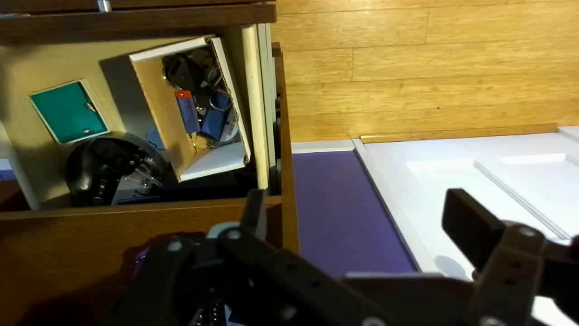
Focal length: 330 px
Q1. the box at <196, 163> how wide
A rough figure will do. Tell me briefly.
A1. About 10 cm across.

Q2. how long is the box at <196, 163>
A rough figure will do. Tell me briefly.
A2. Best guess, 14 cm.

